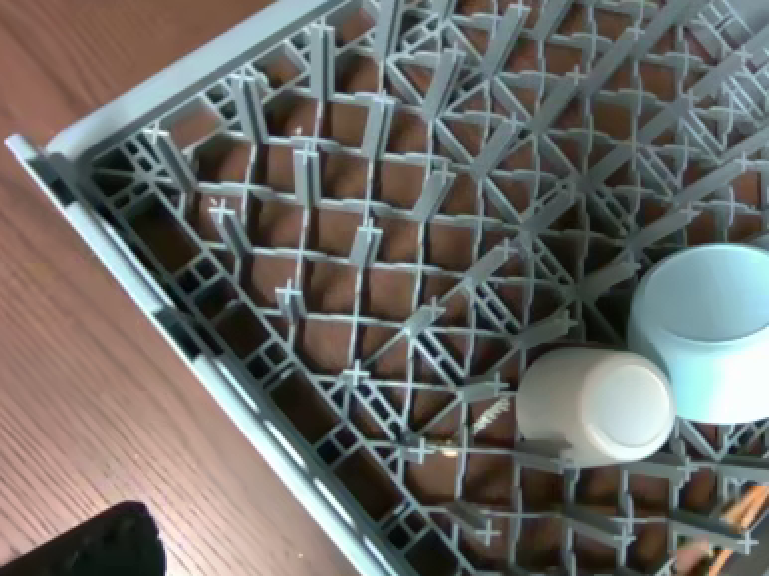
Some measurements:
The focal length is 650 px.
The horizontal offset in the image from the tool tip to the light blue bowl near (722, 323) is 0.150m to the right.
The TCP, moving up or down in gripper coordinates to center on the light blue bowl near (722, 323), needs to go 0.100m down.
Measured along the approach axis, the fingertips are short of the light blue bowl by 0.254m.
